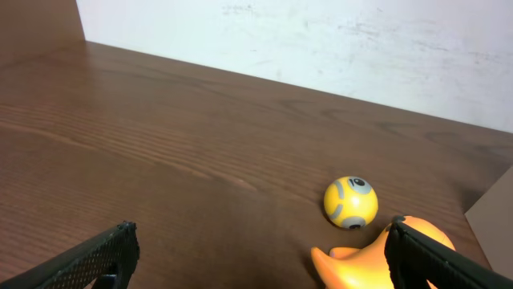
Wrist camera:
To tow the yellow ball toward the nearer side edge of the picture, do you pull it right? -> yes
If you pull the yellow ball toward the centre of the photo, on which side of it are you, left or right? -> left
From the camera's point of view, which way should the gripper move to get away from the orange-yellow toy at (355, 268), right or left? -> left
